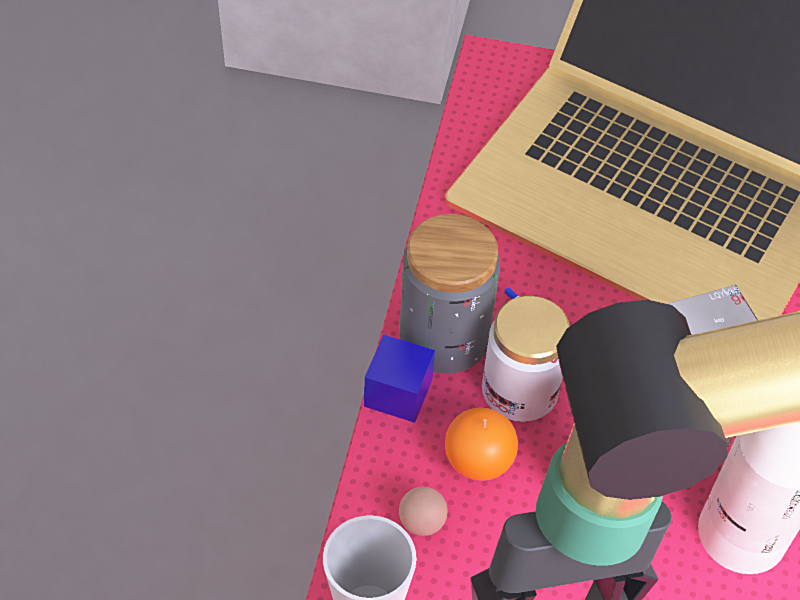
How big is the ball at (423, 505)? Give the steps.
Real size ≈ 4.0 cm
Opposite edges: (423, 487), (423, 535)
Apparent size = 535 - 487 = 48 px
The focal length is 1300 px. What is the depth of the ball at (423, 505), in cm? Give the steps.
Depth = focal length * real size / apparent size = 1300 * 4.0 / 48 = 108.3 cm
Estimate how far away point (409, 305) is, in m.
1.147
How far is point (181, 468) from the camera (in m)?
1.893
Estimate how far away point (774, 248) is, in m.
1.292
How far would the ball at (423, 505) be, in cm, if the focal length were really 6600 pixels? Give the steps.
Depth = focal length * real size / apparent size = 6600 * 4.0 / 48 = 550.0 cm
